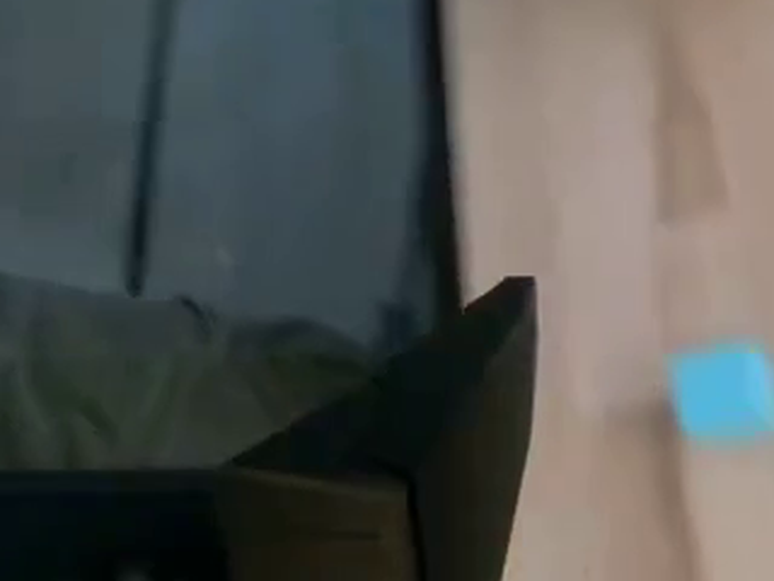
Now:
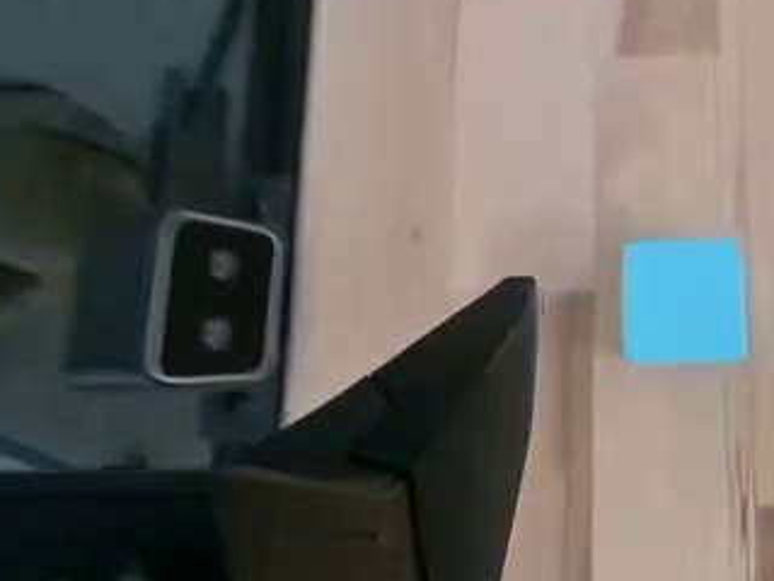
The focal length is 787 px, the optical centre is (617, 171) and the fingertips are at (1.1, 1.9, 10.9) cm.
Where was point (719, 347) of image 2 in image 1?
[757, 422]
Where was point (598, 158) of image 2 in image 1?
[658, 299]
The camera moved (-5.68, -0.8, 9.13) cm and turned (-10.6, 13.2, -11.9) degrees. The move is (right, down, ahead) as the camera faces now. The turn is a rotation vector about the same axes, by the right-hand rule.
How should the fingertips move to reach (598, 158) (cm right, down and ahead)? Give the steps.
Match in image 1: (658, 299)
Lens distortion: small
With the camera's turn undone = (658, 299) rotated by (10.6, -13.2, 11.9) degrees = (464, 140)
Parallax in x = 464 - 598 = -134 px
Pixels from centre = 464 - 617 = -153 px
Depth = (focal length * move right - pixels from centre * move ahead) / parallax = (787 * (-5.68) - (-153) * 9.13) / (-134) = (-4470.16 - (-1396.89)) / (-134) = -3073.27 / (-134) = 22.9 cm
Right of the camera = (x - centre x) * depth / focal length = (598 - 617) * 22.9 / 787 = -0.6 cm
Down from the camera = (y - centre y) * depth / focal length = (158 - 171) * 22.9 / 787 = -0.4 cm
Offset = (right, down, depth) - fingertips = (-0.6, -0.4, 22.9) - (1.1, 1.9, 10.9) = (-1.7, -2.3, 12.0) cm
Between the fingers? no
